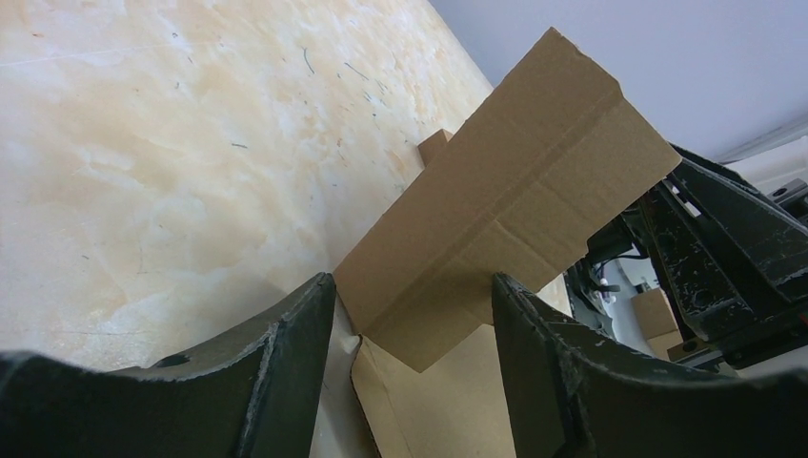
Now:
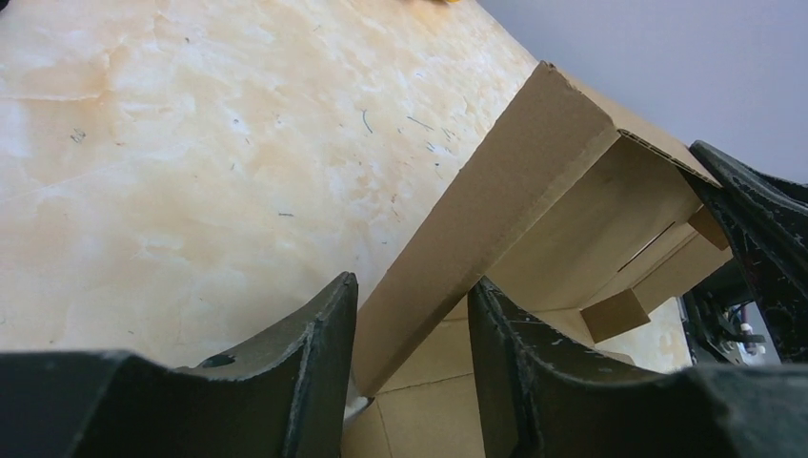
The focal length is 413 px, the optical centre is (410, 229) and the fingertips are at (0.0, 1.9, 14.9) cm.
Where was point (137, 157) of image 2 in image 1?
[62, 56]
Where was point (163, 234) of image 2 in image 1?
[108, 150]
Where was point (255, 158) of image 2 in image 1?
[201, 81]
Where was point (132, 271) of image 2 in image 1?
[77, 189]
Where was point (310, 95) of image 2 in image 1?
[250, 22]
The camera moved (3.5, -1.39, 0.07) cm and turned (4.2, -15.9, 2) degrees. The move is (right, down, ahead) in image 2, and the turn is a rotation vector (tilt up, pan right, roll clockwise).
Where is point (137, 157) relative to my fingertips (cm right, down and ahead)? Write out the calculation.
In image 1: (62, 56)
Lens distortion: small
Corrected for the turn = (62, 56) rotated by (-4.2, 15.9, -2) degrees = (226, 123)
Parallax in x = 226 - 137 = 89 px
Pixels from centre = 226 - 410 = -184 px
Depth = (focal length * move right - pixels from centre * move ahead) / parallax = (413 * 3.5 - (-184) * 0.07) / 89 = (1445.5 - (-12.88)) / 89 = 1458.38 / 89 = 16.4 cm
Right of the camera: about -11.0 cm
Down from the camera: about -2.9 cm
Offset = (right, down, depth) - fingertips = (-11.0, -2.9, 16.4) - (0.0, 1.9, 14.9) = (-11.0, -4.8, 1.5) cm
Between the fingers? no
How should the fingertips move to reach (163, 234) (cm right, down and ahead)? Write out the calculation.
In image 1: (108, 150)
Lens distortion: small
Corrected for the turn = (108, 150) rotated by (-4.2, 15.9, -2) degrees = (258, 197)
Parallax in x = 258 - 163 = 95 px
Pixels from centre = 258 - 410 = -152 px
Depth = (focal length * move right - pixels from centre * move ahead) / parallax = (413 * 3.5 - (-152) * 0.07) / 95 = (1445.5 - (-10.64)) / 95 = 1456.14 / 95 = 15.3 cm
Right of the camera = (x - centre x) * depth / focal length = (163 - 410) * 15.3 / 413 = -9.2 cm
Down from the camera = (y - centre y) * depth / focal length = (234 - 229) * 15.3 / 413 = 0.2 cm
Offset = (right, down, depth) - fingertips = (-9.2, 0.2, 15.3) - (0.0, 1.9, 14.9) = (-9.2, -1.7, 0.4) cm
Between the fingers? no
